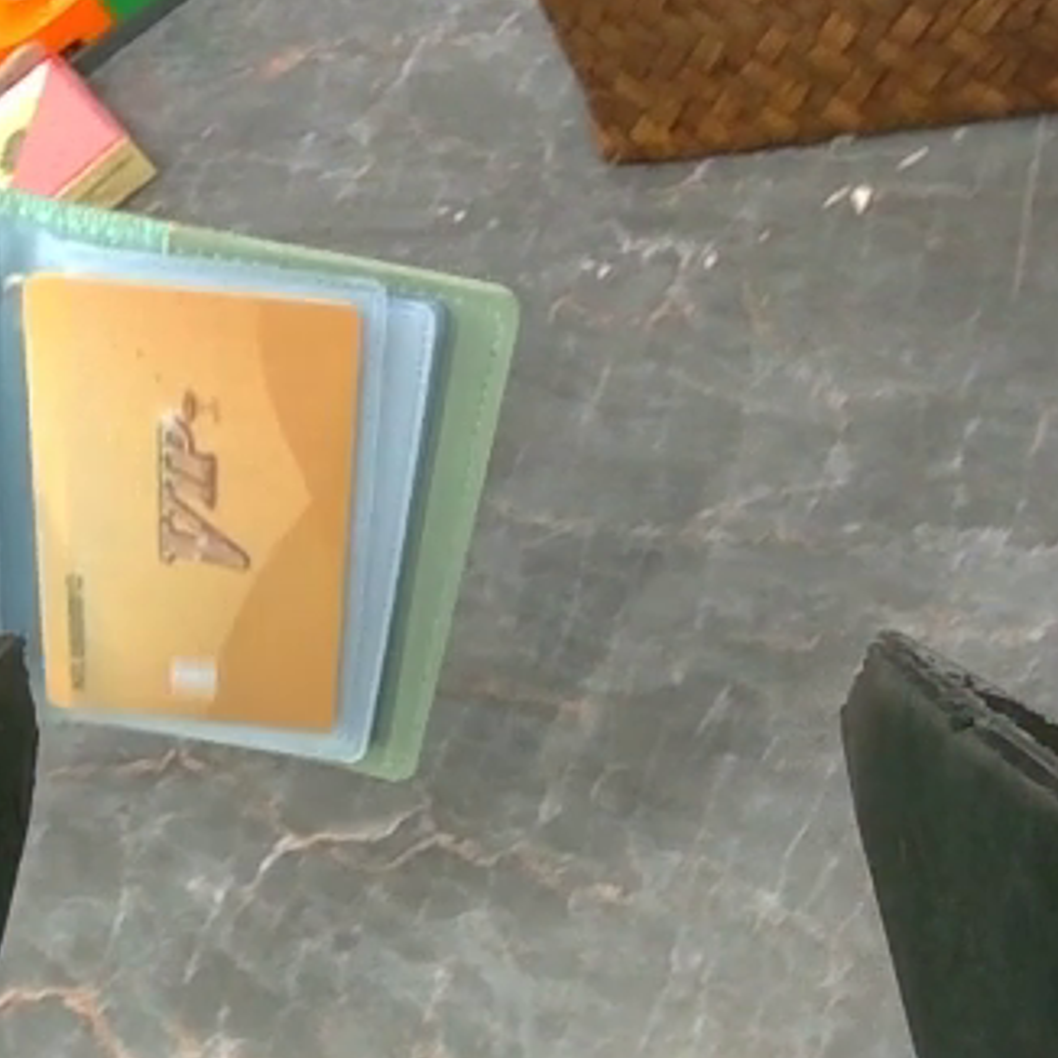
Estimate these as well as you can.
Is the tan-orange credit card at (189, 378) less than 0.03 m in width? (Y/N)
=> N
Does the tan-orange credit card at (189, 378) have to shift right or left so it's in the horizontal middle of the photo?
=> right
